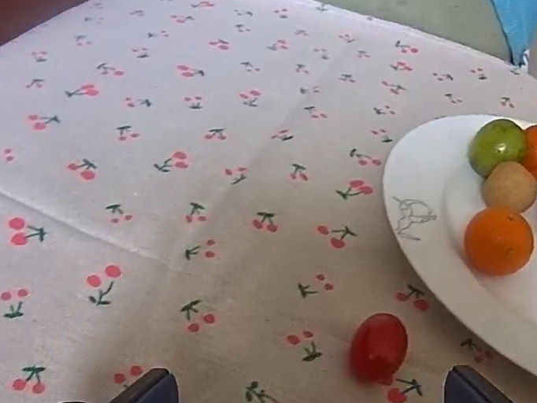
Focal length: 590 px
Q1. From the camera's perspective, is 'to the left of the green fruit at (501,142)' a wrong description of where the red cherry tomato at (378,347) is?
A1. no

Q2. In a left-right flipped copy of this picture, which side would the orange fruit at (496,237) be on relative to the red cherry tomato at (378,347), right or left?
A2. left

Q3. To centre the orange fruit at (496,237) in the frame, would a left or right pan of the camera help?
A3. right

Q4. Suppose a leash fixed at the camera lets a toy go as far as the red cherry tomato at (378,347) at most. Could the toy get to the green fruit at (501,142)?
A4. no

